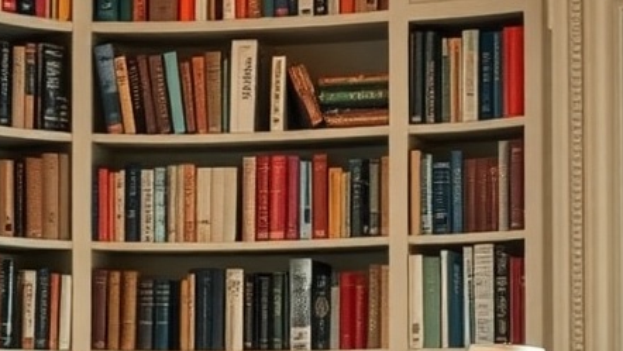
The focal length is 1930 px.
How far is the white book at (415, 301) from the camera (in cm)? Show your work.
Edges: (416, 254), (415, 349)
Actual size ~ 26.5 cm
Size in pixels = sqrt((416 - 415)**2 + (349 - 254)**2) = 95 px
Distance from the camera = focal length * actual size / size in pixels = 1930 * 26.5 / 95 = 538.4 cm
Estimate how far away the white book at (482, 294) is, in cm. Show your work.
Edges: (484, 243), (483, 343)
Actual size ~ 27.3 cm
Size in pixels = sqrt((484 - 483)**2 + (343 - 243)**2) = 100 px
Distance from the camera = focal length * actual size / size in pixels = 1930 * 27.3 / 100 = 526.9 cm
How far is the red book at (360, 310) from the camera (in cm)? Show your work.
Edges: (362, 272), (360, 349)
Actual size ~ 21.8 cm
Size in pixels = sqrt((362 - 360)**2 + (349 - 272)**2) = 77 px
Distance from the camera = focal length * actual size / size in pixels = 1930 * 21.8 / 77 = 546.4 cm
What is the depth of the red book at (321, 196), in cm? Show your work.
Edges: (320, 154), (320, 239)
Actual size ~ 24.2 cm
Size in pixels = 239 - 154 = 85 px
Distance from the camera = focal length * actual size / size in pixels = 1930 * 24.2 / 85 = 549.5 cm
